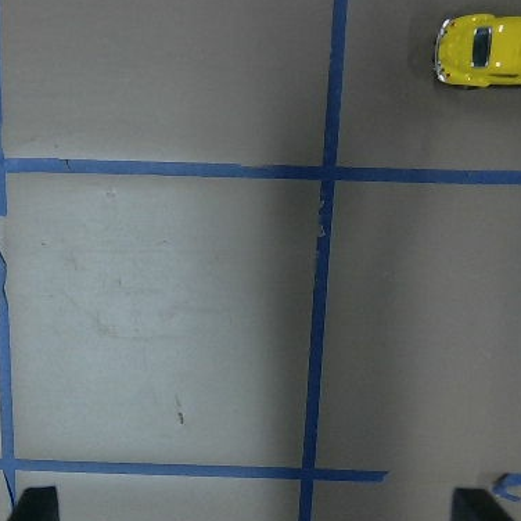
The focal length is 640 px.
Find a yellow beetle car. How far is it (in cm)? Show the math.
Location: (481, 49)
Endpoints: (502, 85), (503, 17)
Size in the image = sqrt((503 - 502)**2 + (85 - 17)**2) = 68 px
Physical size ~ 4.3 cm
Distance = focal length * physical size / size in the image = 640 * 4.3 / 68 = 40.5 cm
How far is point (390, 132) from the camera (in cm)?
46.2
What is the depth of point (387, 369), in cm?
49.8
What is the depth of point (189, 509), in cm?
52.6
